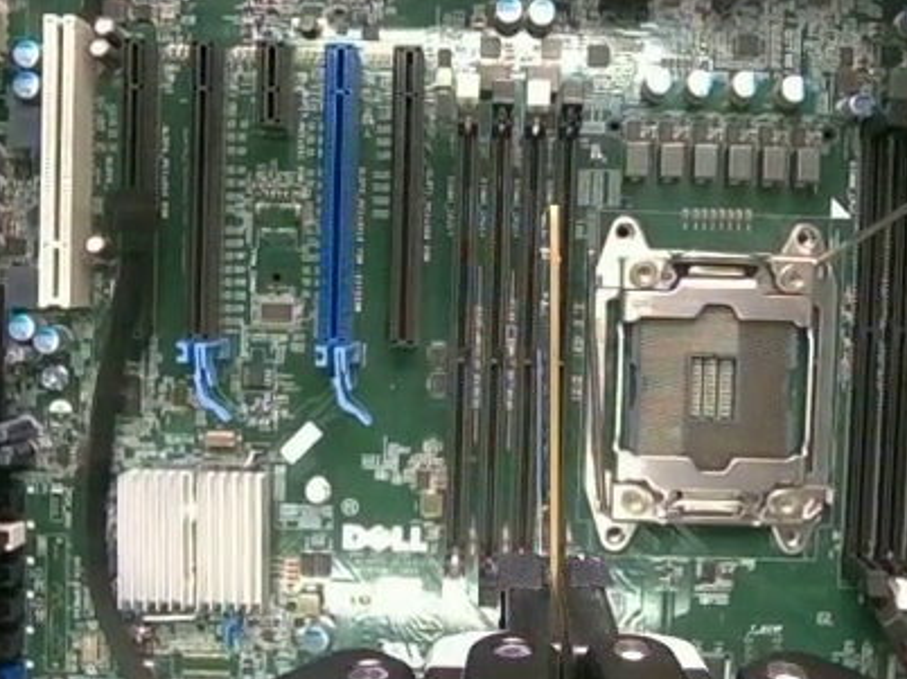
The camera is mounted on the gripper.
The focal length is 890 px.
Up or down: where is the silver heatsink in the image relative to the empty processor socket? Down.
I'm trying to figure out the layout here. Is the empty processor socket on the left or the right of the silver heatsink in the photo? Right.
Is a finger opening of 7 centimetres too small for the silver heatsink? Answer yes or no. No.
